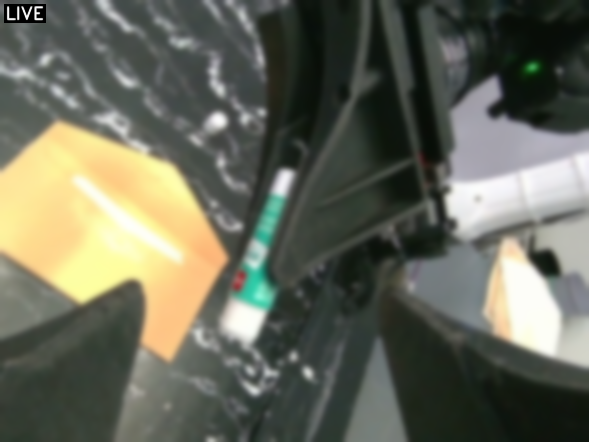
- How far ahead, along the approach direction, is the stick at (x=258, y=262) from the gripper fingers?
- About 2.3 cm.
